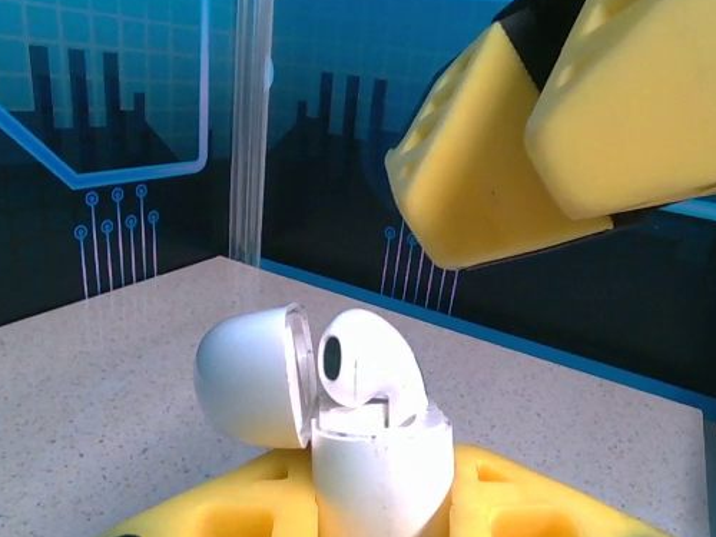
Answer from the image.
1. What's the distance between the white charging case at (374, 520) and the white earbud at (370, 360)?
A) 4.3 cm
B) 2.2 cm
B
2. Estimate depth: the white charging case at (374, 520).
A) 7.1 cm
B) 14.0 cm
A
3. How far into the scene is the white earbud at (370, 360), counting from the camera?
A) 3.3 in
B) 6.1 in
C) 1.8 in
A
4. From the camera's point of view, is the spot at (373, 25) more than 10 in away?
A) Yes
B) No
A
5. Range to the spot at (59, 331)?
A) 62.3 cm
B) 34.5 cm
A
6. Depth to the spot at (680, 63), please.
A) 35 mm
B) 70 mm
B
